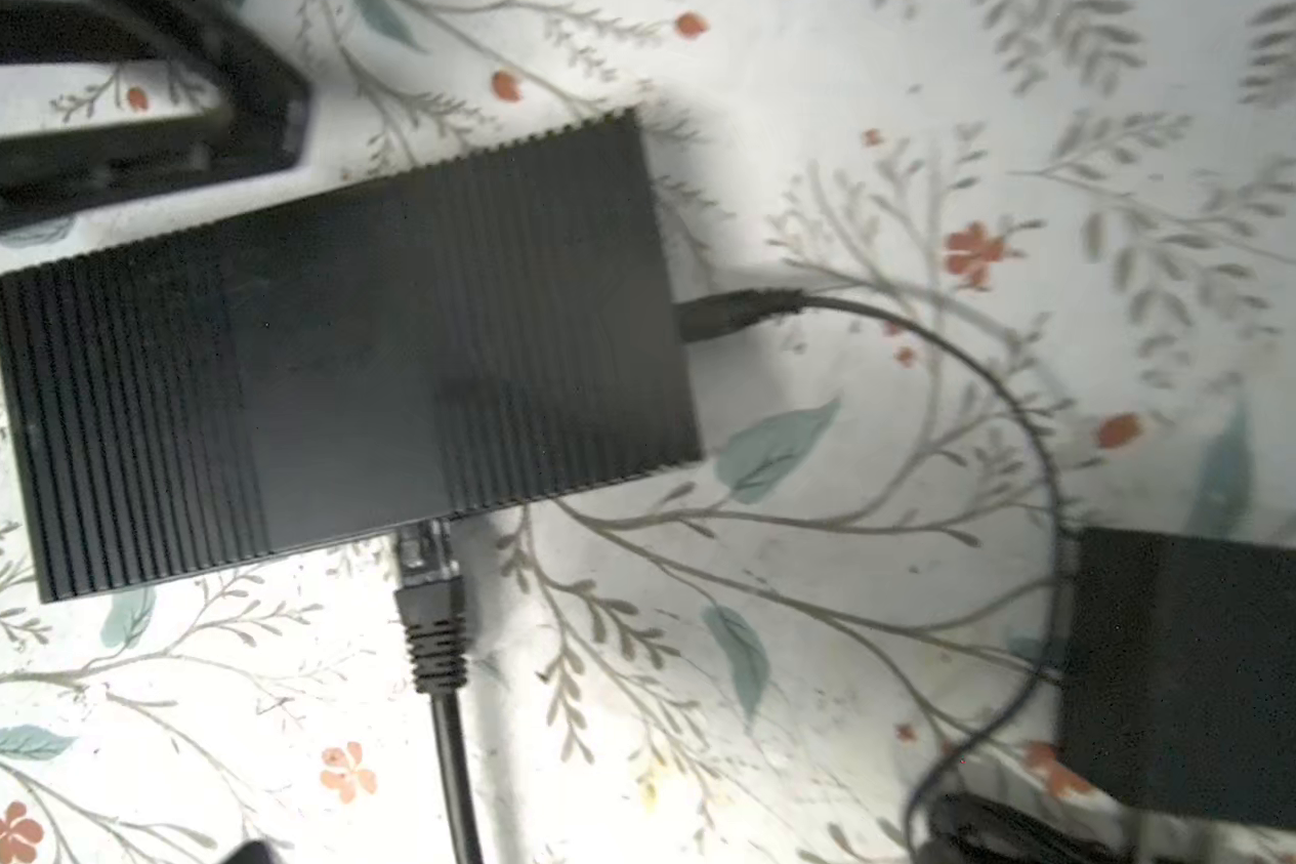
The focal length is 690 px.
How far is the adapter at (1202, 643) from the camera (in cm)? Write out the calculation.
Actual size ≈ 4.8 cm
Edge pixels: (1182, 815), (1215, 539)
Size in the image = √((1215 - 1182)² + (815 - 539)²) = 278 px
Distance from the camera = focal length × actual size / size in the image = 690 × 4.8 / 278 = 11.9 cm
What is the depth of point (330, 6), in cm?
16.5
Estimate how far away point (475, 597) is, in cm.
16.2
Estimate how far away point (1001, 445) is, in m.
0.152
